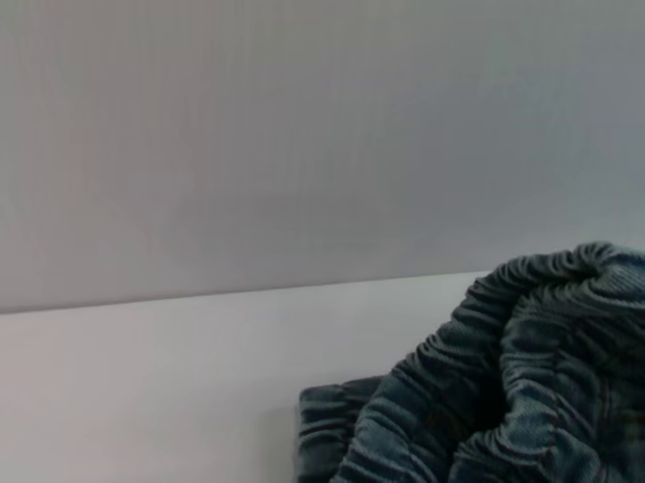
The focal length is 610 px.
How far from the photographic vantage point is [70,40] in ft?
0.96

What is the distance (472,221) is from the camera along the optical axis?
0.43 meters

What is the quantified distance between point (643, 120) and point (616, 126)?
1.8cm

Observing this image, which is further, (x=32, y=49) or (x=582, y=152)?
(x=582, y=152)

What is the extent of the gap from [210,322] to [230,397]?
0.190 feet

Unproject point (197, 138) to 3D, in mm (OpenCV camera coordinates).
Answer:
(-66, -59, 343)

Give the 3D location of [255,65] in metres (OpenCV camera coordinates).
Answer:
(-0.031, -0.093, 0.319)

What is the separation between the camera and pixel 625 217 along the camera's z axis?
18.00 inches

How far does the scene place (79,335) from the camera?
0.38 meters

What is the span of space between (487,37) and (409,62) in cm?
4.3

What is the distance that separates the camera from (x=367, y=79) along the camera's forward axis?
13.23 inches

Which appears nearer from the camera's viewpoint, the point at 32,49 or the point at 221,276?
the point at 32,49

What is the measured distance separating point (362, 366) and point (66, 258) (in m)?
0.20

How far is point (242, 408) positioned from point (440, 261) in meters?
0.18

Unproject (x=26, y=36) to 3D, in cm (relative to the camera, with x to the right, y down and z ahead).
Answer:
(-13.5, -9.7, 28.8)

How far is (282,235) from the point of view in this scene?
40.6 cm

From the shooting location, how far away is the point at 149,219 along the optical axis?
14.85 inches

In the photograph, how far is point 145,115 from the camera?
1.073ft

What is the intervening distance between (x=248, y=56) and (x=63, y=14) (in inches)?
3.43

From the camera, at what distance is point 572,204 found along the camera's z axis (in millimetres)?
437
